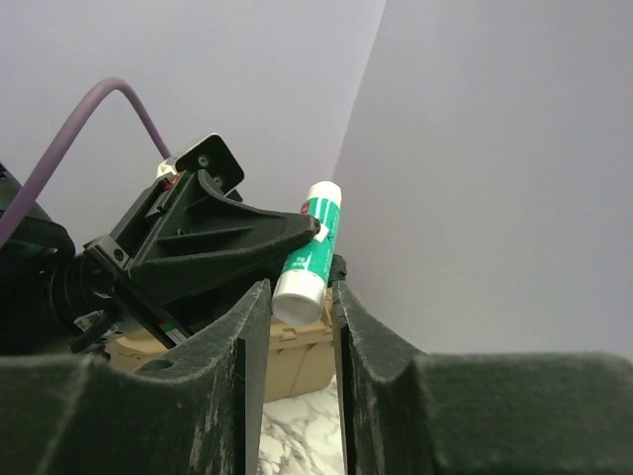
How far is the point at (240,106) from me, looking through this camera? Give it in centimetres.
69.0 cm
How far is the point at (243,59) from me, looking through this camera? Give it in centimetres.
65.7 cm
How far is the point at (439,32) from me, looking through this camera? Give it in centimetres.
72.0 cm
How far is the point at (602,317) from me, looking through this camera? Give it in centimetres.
54.6 cm
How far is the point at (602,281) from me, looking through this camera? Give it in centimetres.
54.6 cm
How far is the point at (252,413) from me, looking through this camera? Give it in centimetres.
10.2 cm
